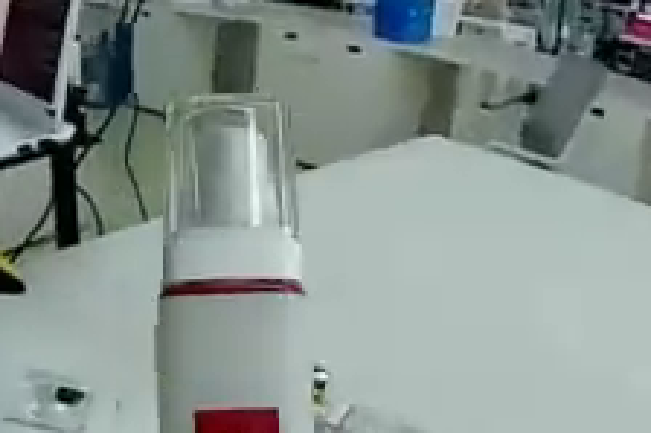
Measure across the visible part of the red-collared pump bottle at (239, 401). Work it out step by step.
Physical span ~ 2.6 cm
Endpoints: (161, 403), (310, 400)
Span in the image = sqrt((310 - 161)**2 + (403 - 400)**2) = 149 px
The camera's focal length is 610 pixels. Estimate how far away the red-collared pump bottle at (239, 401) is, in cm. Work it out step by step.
Depth = focal length * physical span / span in the image = 610 * 2.6 / 149 = 10.6 cm
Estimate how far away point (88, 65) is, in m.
3.92
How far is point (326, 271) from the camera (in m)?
0.66
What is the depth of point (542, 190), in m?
0.96
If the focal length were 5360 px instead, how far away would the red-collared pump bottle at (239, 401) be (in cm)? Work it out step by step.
Depth = focal length * physical span / span in the image = 5360 * 2.6 / 149 = 93.5 cm
